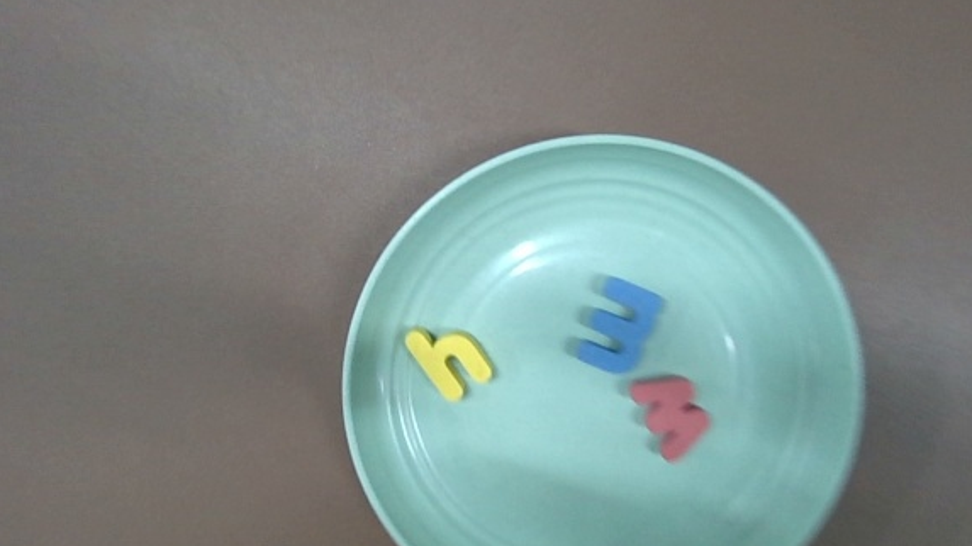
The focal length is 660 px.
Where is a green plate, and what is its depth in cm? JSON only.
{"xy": [531, 495], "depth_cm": 28.2}
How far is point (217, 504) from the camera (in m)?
0.296
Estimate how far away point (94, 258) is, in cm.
28.0
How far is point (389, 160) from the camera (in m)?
0.268
